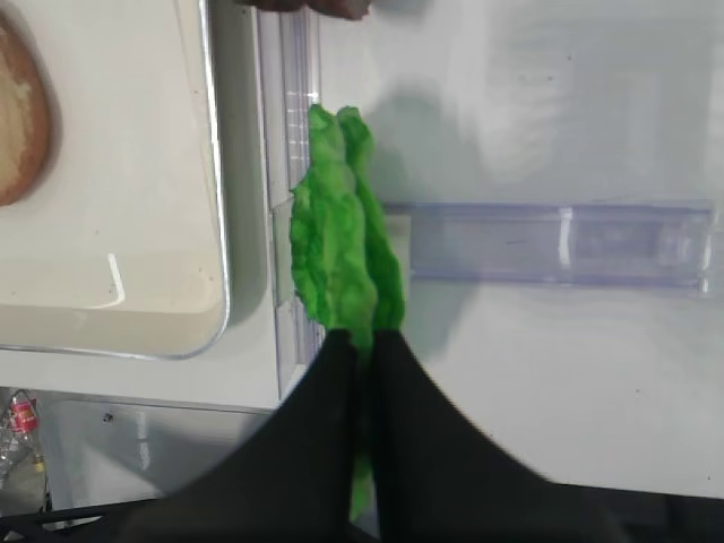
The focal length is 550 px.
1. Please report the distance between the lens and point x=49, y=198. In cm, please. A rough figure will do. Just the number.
25
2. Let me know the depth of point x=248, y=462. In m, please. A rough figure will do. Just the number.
0.07
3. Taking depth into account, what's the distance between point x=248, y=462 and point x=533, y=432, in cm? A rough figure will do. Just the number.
21
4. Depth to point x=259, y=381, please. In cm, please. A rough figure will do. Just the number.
26
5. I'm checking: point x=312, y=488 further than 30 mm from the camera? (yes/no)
yes
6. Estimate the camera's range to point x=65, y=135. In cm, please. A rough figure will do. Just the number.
24
